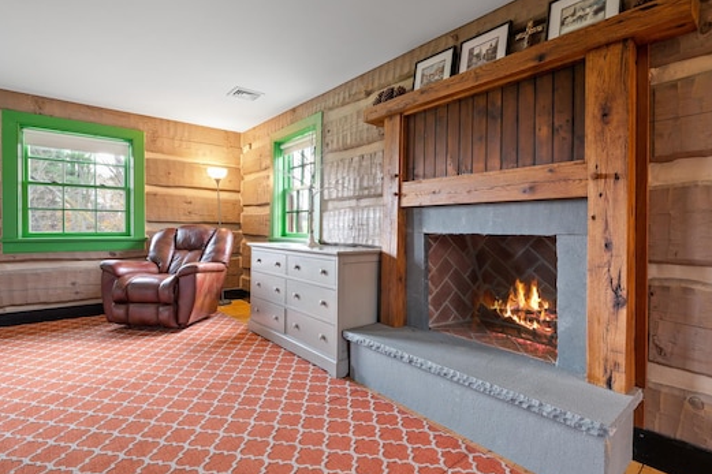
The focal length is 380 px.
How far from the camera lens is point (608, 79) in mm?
1662

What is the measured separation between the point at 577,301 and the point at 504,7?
1.82 m

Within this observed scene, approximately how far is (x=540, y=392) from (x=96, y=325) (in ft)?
14.4

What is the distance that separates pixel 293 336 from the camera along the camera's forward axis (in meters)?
3.27

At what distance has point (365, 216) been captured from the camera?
339 centimetres

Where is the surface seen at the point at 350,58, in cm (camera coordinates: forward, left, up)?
(320, 3, 150)

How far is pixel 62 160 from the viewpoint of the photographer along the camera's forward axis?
183 inches

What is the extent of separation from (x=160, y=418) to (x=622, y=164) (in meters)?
2.67

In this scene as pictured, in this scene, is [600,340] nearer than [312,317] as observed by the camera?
Yes

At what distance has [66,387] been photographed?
265 centimetres

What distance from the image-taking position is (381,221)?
311cm

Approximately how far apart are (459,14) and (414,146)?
35.2 inches

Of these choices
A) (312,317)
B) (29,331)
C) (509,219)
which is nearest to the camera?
(509,219)

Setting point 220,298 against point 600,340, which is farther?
point 220,298

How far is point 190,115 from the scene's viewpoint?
4967 millimetres

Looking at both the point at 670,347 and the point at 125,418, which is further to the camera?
the point at 125,418

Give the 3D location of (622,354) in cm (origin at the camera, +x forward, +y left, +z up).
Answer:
(164, -120, -52)

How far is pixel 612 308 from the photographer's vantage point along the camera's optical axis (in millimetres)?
1667

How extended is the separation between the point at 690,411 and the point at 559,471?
63 cm

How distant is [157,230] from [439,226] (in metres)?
4.01

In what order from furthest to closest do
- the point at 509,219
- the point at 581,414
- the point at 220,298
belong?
1. the point at 220,298
2. the point at 509,219
3. the point at 581,414

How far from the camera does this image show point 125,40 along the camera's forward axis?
120 inches

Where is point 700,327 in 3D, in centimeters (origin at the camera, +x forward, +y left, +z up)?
(154, -148, -39)
